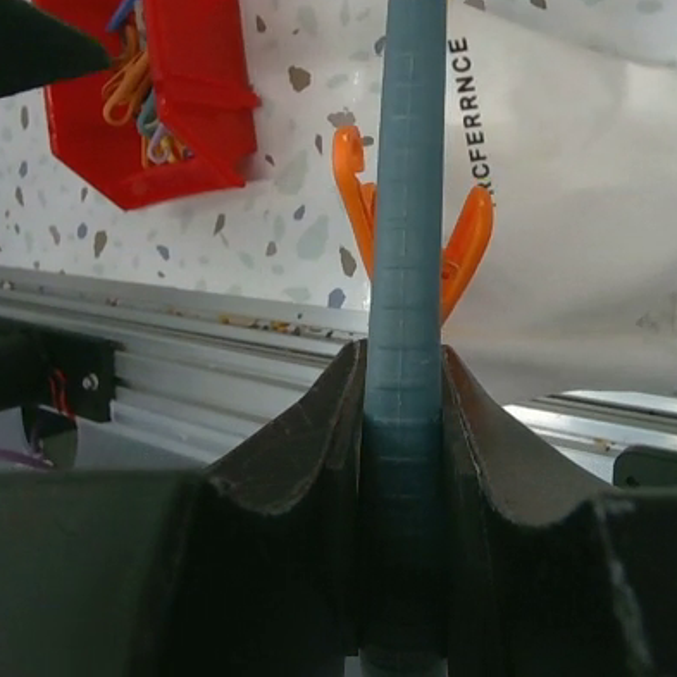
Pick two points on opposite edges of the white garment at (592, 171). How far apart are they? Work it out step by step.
Real span ≈ 15.6 cm
Opposite edges: (589, 388), (595, 52)
Apparent span = sqrt((595 - 589)^2 + (388 - 52)^2) = 336 px
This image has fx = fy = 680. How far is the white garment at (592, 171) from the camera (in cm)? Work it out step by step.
Distance from the camera = focal length * real span / apparent span = 680 * 15.6 / 336 = 31.6 cm
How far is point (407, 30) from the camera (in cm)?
11.7
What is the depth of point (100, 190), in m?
0.47
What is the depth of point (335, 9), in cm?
40.7
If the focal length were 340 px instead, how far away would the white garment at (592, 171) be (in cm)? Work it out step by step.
Distance from the camera = focal length * real span / apparent span = 340 * 15.6 / 336 = 15.8 cm
